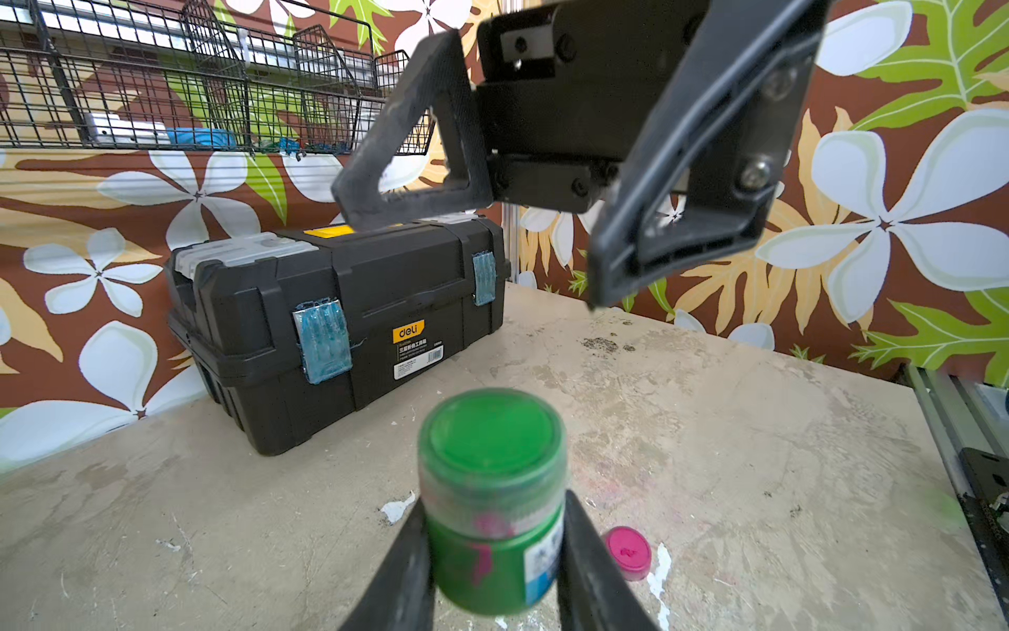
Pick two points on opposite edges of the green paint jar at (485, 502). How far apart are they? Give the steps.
True size ≈ 2.8 cm
Opposite edges: (423, 502), (563, 502)
Size in pixels = 563 − 423 = 140 px
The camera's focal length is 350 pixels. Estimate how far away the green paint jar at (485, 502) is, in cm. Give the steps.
Distance = focal length × true size ÷ size in pixels = 350 × 2.8 ÷ 140 = 7.0 cm
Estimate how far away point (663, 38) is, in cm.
9.9
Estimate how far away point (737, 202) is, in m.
0.10
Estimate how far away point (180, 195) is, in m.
0.43
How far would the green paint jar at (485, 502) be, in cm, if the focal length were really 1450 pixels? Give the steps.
Distance = focal length × true size ÷ size in pixels = 1450 × 2.8 ÷ 140 = 29.0 cm
